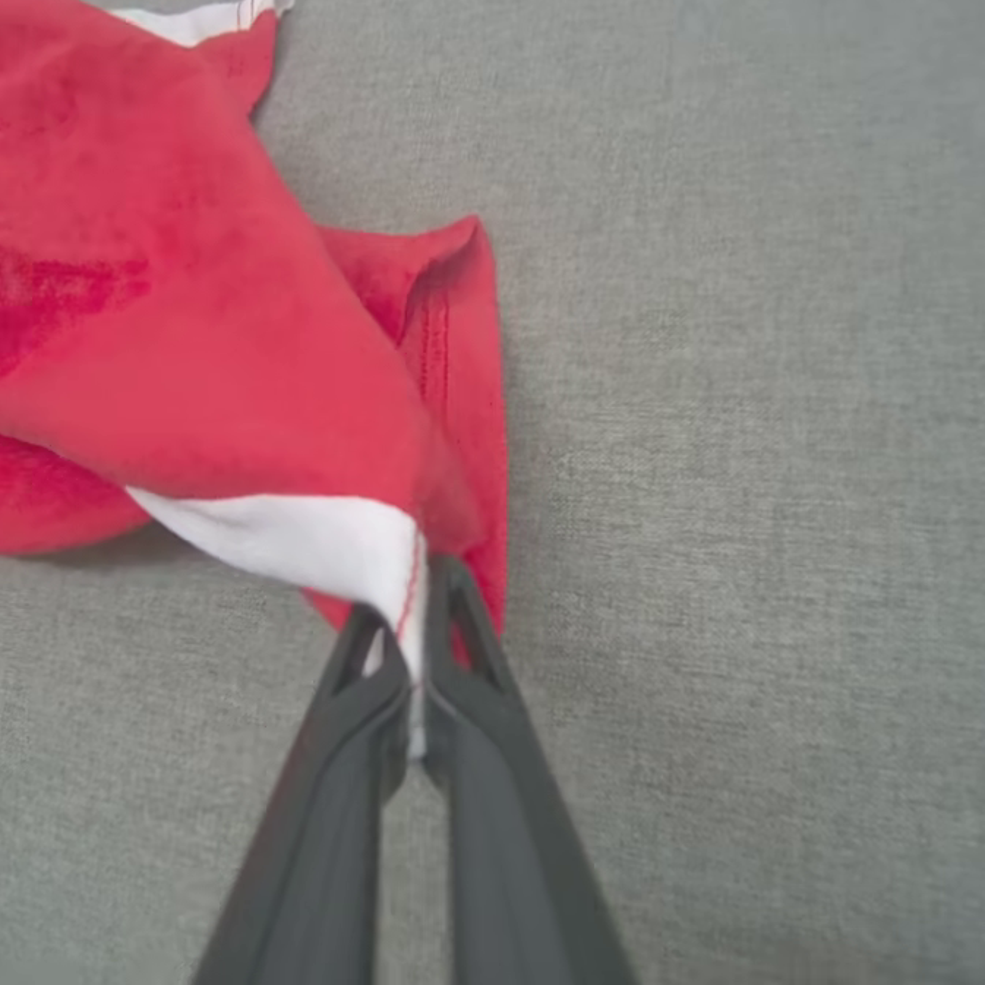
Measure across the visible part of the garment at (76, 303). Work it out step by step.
Actual span ≈ 13.7 cm
Opposite edges: (36, 552), (123, 15)
Apparent span = √((123 − 36)² + (552 − 15)²) = 544 px
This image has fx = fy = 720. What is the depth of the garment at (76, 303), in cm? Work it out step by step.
Depth = focal length × actual span ÷ apparent span = 720 × 13.7 ÷ 544 = 18.1 cm
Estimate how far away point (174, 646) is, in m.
0.172
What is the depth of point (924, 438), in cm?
13.0
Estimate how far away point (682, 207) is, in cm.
16.4
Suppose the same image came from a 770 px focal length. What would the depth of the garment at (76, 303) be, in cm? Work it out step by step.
Depth = focal length × actual span ÷ apparent span = 770 × 13.7 ÷ 544 = 19.4 cm
